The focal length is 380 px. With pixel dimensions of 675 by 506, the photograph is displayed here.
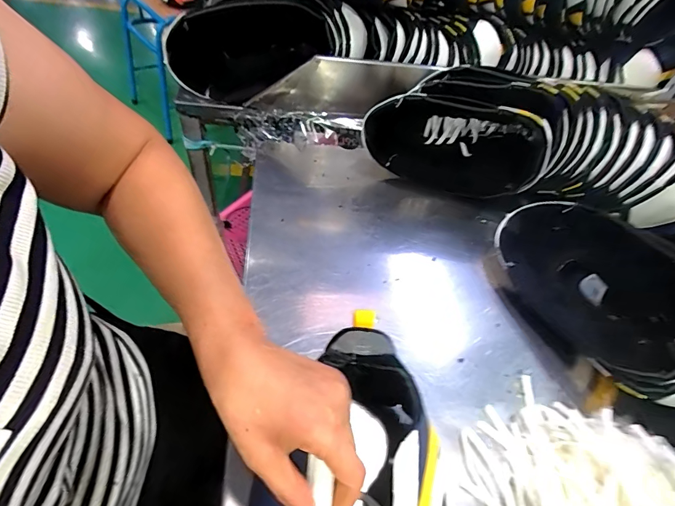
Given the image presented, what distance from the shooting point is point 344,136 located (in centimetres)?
60.4

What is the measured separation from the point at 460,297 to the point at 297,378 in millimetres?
261

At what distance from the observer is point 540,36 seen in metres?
0.626

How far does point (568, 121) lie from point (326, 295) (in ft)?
1.209

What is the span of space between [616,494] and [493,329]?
16.8cm

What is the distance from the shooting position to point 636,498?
28.2cm

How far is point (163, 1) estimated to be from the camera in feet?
5.231

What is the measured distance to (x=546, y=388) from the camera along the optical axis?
375 millimetres

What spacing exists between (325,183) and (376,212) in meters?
0.093

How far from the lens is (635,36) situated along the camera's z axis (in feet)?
1.961

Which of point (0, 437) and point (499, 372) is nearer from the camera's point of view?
point (0, 437)

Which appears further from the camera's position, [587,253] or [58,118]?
[587,253]

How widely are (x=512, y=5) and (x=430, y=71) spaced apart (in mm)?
176

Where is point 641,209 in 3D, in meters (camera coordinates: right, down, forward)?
(0.407, -0.058, 0.498)

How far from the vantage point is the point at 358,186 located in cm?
54.3

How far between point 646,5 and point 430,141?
39.1 centimetres

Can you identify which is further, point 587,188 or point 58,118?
point 587,188

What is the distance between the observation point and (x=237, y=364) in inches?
9.38

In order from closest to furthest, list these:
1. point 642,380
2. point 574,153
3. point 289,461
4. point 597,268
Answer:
point 289,461 → point 642,380 → point 597,268 → point 574,153

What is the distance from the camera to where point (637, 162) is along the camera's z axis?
0.484 metres

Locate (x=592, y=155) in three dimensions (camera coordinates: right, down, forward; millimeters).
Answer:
(335, -128, 491)

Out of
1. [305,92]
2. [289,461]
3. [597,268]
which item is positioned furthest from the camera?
[305,92]

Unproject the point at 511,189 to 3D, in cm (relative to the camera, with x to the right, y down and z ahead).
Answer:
(23.5, -8.5, 50.9)
